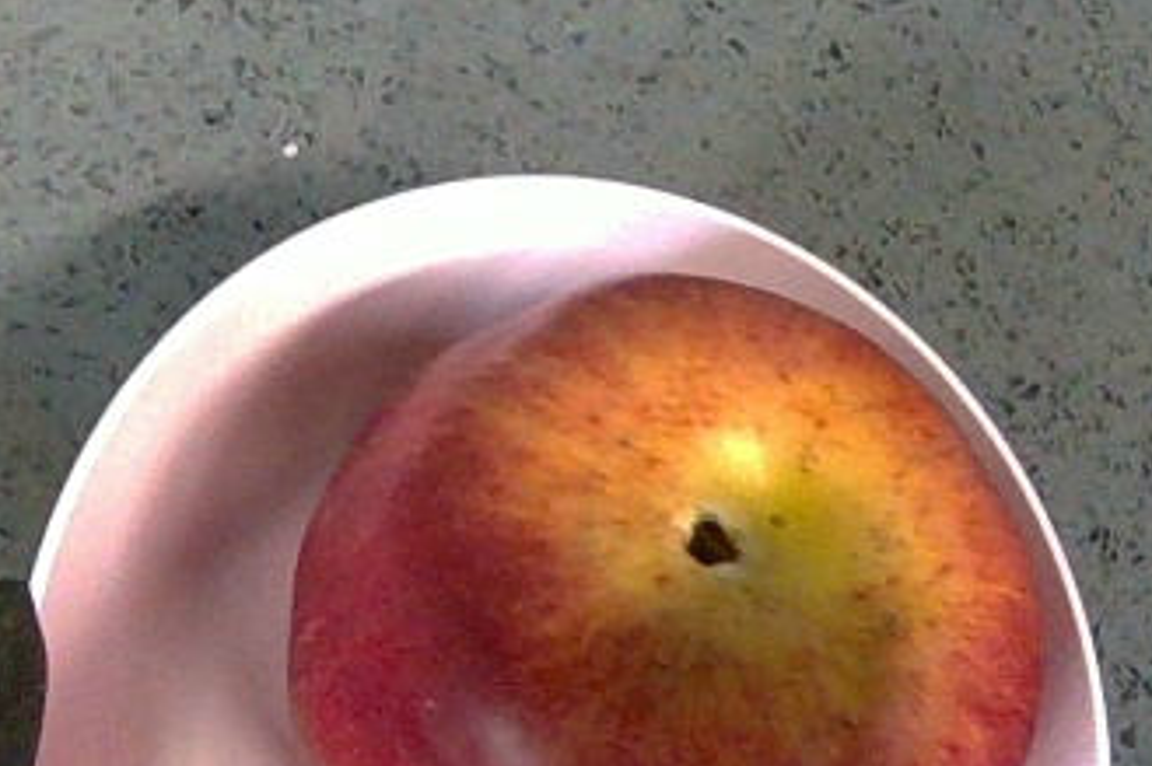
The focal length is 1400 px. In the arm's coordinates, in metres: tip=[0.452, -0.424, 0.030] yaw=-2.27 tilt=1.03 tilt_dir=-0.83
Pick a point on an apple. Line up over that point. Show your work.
Apple: at (663, 641)
Going straight down, the gripper lands at: (518, 706)
Offset right in the image ≈ 0.013 m
Offset up in the image ≈ 0.005 m
Image right, in the arm's axes = (cos(yaw), sin(yaw)) = (cos(-2.27), sin(-2.27)) = (-0.644, -0.765)
Image up, in the arm's axes = (-sin(yaw), cos(yaw)) = (0.765, -0.644)
Move = offset right × image right + offset up × image up = 0.013 × (-0.644, -0.765) + 0.005 × (0.765, -0.644) = (-0.005, -0.013) m
New position = tip + move = (0.452, -0.424) + (-0.005, -0.013) = (0.447, -0.437) m
Distance to move = √((-0.005)² + (-0.013)²) = 0.014 m
Already lined up (within 0.02 m)? 0.014 < 0.02, so yes
